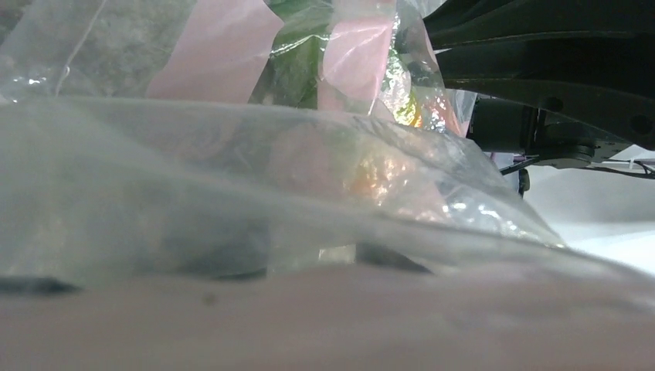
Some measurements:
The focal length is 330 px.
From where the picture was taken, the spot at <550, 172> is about 911 mm away.
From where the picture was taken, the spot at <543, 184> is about 928 mm away.
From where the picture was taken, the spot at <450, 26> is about 155 mm away.
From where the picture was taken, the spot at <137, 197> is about 105 mm away.
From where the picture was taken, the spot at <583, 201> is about 892 mm away.
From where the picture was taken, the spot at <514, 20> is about 133 mm away.
